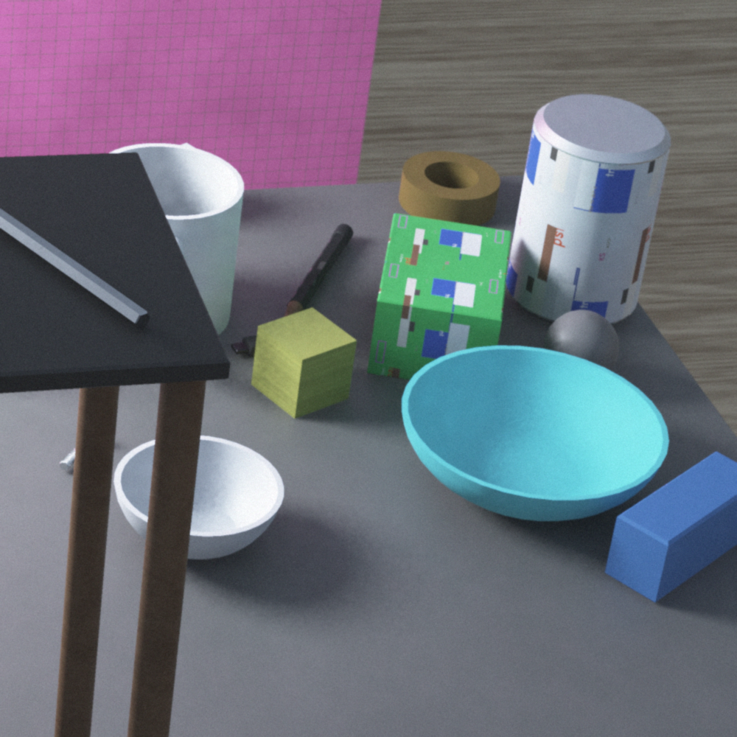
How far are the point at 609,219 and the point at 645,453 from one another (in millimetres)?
152

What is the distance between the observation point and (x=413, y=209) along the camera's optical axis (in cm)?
149.0

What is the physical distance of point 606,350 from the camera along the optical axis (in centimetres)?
134.0

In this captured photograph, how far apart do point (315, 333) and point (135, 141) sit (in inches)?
22.64

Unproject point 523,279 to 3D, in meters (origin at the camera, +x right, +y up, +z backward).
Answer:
(0.085, 0.049, -1.407)

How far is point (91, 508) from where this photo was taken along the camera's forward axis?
0.980 metres

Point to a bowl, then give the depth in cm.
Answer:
(221, 497), 122.8 cm

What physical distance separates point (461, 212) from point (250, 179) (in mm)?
438

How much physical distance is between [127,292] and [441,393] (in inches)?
18.72

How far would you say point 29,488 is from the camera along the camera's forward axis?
122.7cm

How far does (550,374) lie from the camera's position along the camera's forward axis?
1.321 meters

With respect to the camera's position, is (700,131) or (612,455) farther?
(700,131)

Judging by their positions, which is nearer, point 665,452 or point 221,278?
point 665,452

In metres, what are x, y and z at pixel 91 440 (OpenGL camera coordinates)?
(-0.104, -0.027, -0.963)

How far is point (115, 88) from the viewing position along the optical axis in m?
1.815

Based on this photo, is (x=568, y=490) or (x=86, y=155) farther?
(x=568, y=490)

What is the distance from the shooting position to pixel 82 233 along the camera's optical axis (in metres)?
0.869

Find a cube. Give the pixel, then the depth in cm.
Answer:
(303,362), 128.6 cm

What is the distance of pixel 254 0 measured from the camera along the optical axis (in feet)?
5.940
